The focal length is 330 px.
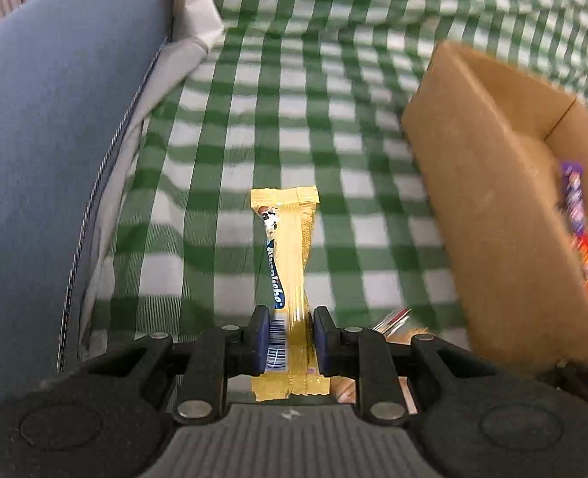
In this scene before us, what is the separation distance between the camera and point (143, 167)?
0.274 metres

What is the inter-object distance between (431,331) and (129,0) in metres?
0.459

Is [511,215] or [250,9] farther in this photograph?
[250,9]

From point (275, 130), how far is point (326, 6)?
0.971 ft

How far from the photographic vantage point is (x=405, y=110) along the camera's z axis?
38.4 cm

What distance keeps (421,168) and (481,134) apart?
114 mm

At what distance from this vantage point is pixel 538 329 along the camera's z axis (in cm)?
18.1

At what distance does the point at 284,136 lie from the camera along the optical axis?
34.8 centimetres

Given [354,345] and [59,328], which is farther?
[59,328]

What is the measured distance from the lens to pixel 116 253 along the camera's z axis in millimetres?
231

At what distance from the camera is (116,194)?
0.262 meters

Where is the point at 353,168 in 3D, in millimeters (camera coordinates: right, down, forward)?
(64, -76, 341)

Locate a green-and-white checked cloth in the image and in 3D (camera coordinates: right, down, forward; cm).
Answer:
[301, 126], at (0.8, -12.9, 36.1)

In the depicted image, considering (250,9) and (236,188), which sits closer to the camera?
(236,188)

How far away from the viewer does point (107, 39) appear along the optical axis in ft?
0.744

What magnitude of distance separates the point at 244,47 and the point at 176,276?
37.8cm

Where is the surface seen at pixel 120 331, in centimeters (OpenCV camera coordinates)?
(-12.5, 6.7, 20.6)

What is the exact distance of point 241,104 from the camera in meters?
0.367
